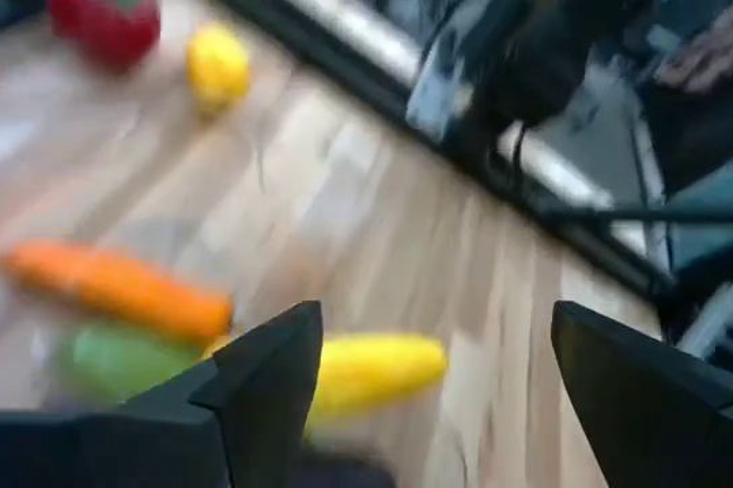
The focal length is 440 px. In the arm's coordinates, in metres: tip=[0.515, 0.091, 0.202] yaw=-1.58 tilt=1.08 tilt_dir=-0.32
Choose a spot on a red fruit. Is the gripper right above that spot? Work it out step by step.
Red fruit: pixel (120, 21)
Where the gripper would land: (242, 472)
Gap right in the picture ≈ -0.157 m
Gap up in the picture ≈ 0.263 m
Picture right, in the arm's axes = (cos(yaw), sin(yaw)) = (cos(-1.58), sin(-1.58)) = (-0.009, -1.000)
Picture up, in the arm's axes = (-sin(yaw), cos(yaw)) = (1.000, -0.009)
Move = gap right · picture right + gap up · picture up = -0.157 · (-0.009, -1.000) + 0.263 · (1.000, -0.009) = (0.264, 0.155) m
Goal = tip + move = (0.515, 0.091) + (0.264, 0.155) = (0.779, 0.246) m
Length of the move = √(0.264² + 0.155²) = 0.306 m
Lined up (within 0.02 m)? 0.306 ≥ 0.02, so no
